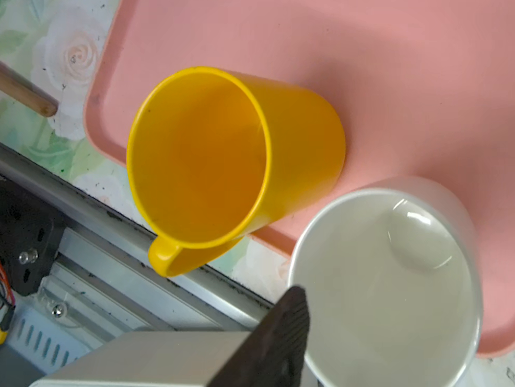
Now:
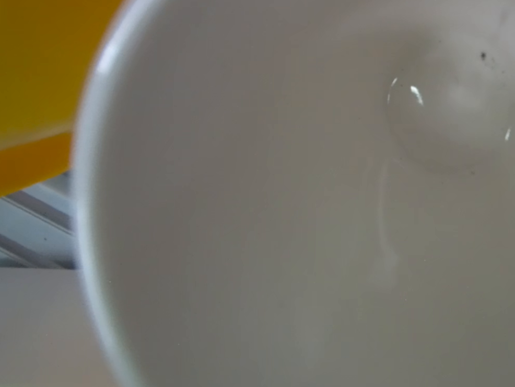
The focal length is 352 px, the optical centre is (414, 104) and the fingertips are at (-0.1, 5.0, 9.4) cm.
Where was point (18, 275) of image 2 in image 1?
[154, 335]
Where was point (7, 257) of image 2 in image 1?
[144, 325]
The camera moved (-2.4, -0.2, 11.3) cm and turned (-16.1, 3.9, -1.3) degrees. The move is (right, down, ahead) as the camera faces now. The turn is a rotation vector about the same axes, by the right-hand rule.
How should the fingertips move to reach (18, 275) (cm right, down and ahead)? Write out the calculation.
Match in image 1: (154, 335)
Lens distortion: small
With the camera's turn undone = (154, 335) rotated by (16.1, -3.9, 1.3) degrees = (148, 215)
Disparity in x = 148 - 18 = 130 px
Pixels from centre = 148 - 414 = -266 px
Depth = (focal length * move right - pixels from centre * move ahead) / disparity = (352 * (-2.4) - (-266) * 11.3) / 130 = (-844.8 - (-3005.8)) / 130 = 2161 / 130 = 16.6 cm
Right of the camera ≈ -18.9 cm
Down from the camera ≈ 7.5 cm
Offset = (right, down, depth) - fingertips = (-18.9, 7.5, 16.6) - (-0.1, 5.0, 9.4) = (-18.8, 2.5, 7.2) cm
Between the fingers? no
